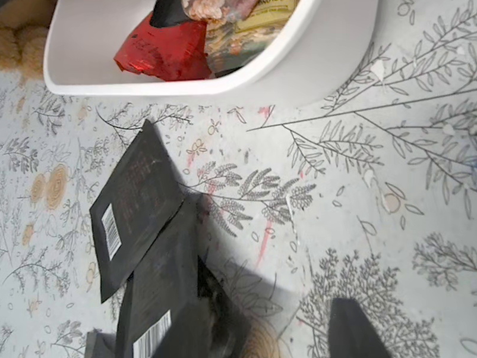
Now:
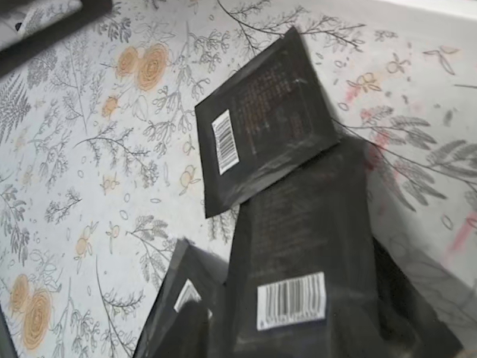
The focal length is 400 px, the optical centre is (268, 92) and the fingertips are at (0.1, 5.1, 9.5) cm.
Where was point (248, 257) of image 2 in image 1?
[128, 321]
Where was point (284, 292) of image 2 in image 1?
[148, 339]
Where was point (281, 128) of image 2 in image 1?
[146, 204]
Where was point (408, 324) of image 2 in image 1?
[221, 325]
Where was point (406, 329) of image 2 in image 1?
[220, 329]
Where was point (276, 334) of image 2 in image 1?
out of view
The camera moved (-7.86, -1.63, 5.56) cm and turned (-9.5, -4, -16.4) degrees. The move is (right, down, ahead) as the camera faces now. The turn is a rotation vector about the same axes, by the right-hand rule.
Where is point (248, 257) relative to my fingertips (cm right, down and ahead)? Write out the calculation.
Match in image 1: (128, 321)
Lens distortion: small
Corrected for the turn = (128, 321) rotated by (9.5, 4, 16.4) degrees = (122, 197)
Parallax in x = 122 − 248 = -126 px
Pixels from centre = 122 − 268 = -146 px
Depth = (focal length × move right − pixels from centre × move ahead) / parallax = (400 × (-7.86) − (-146) × 5.56) / (-126) = (-3144 − (-811.76)) / (-126) = -2332.24 / (-126) = 18.5 cm
Right of the camera ≈ -0.9 cm
Down from the camera ≈ 7.1 cm
Offset = (right, down, depth) − fingertips = (-0.9, 7.1, 18.5) − (0.1, 5.1, 9.5) = (-1.0, 2.0, 9.0) cm
Is that point where the fingertips would close? no
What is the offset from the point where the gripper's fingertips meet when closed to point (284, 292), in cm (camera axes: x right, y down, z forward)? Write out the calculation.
Match in image 1: (148, 339)
Lens distortion: small
Corrected for the turn = (148, 339) rotated by (9.5, 4, 16.4) degrees = (136, 217)
Parallax in x = 136 − 284 = -148 px
Pixels from centre = 136 − 268 = -132 px
Depth = (focal length × move right − pixels from centre × move ahead) / parallax = (400 × (-7.86) − (-132) × 5.56) / (-148) = (-3144 − (-733.92)) / (-148) = -2410.08 / (-148) = 16.3 cm
Right of the camera ≈ 0.6 cm
Down from the camera ≈ 7.6 cm
Offset = (right, down, depth) − fingertips = (0.6, 7.6, 16.3) − (0.1, 5.1, 9.5) = (0.5, 2.5, 6.8) cm
Is that point where the fingertips would close? no
